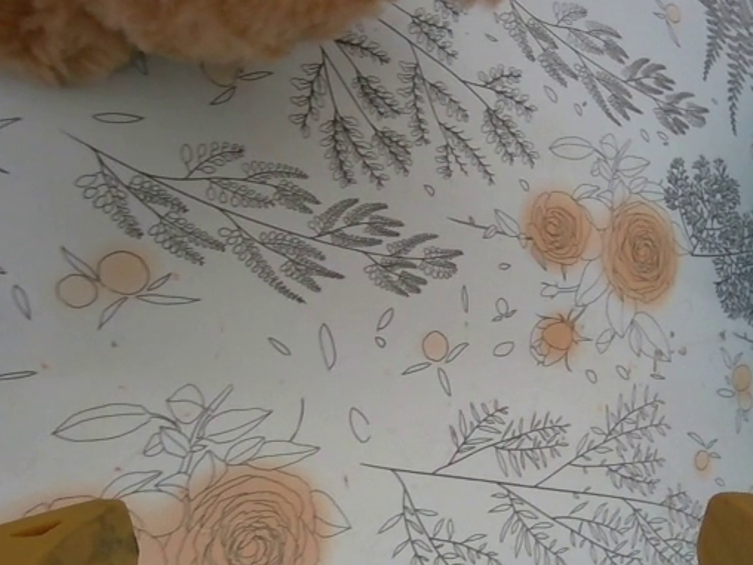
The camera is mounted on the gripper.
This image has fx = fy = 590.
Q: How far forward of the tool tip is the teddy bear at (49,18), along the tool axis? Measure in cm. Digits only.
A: 6.4
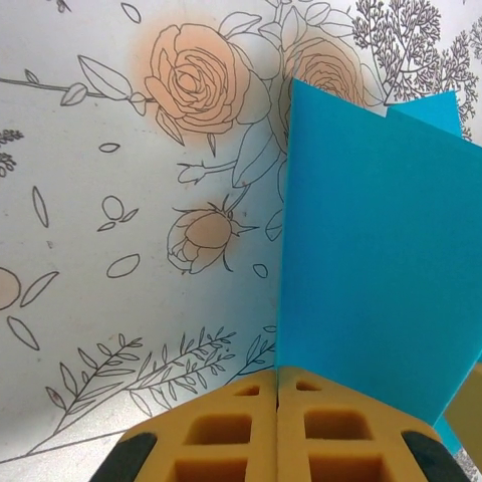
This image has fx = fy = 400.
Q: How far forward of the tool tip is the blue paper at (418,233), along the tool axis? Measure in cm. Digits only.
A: 1.3
